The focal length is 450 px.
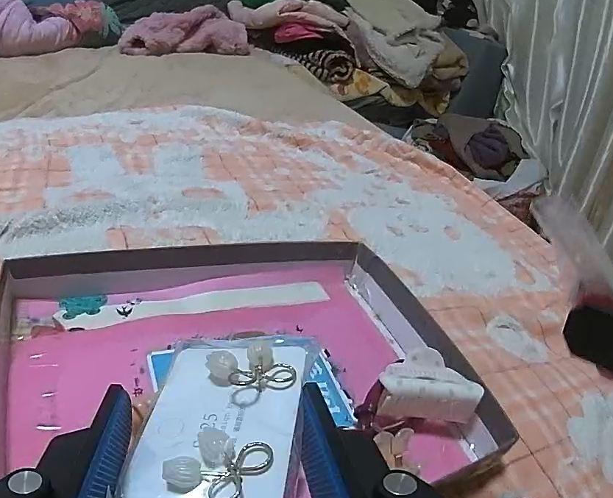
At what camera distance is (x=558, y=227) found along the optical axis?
134mm

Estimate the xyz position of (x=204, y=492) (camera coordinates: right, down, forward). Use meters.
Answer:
(-0.020, 0.051, 0.083)

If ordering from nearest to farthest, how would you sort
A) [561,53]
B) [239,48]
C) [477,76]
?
[239,48] → [561,53] → [477,76]

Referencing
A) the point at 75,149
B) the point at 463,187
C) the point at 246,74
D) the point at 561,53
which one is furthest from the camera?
the point at 561,53

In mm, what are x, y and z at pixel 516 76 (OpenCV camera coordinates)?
(949, -751, 1741)

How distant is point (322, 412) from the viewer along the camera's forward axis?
102mm

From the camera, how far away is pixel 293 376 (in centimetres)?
12.1

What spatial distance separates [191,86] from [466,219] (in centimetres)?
65.3

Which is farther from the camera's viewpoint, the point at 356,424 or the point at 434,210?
the point at 434,210

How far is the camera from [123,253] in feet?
1.04

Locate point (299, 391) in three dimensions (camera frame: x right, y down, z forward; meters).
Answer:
(-0.001, 0.037, 0.116)

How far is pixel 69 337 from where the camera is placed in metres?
0.27

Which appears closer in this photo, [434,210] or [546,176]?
[434,210]

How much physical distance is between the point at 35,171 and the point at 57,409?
0.35m

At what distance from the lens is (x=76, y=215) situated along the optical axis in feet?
1.31

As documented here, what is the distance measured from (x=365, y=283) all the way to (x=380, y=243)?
0.10 meters

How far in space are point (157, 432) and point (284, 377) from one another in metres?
0.04

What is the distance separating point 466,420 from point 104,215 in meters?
0.37

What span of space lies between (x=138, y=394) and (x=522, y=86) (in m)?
1.98

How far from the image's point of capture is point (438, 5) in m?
1.88

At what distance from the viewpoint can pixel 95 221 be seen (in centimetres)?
39.9

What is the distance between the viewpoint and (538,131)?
169.6cm

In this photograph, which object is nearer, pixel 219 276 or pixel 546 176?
pixel 219 276
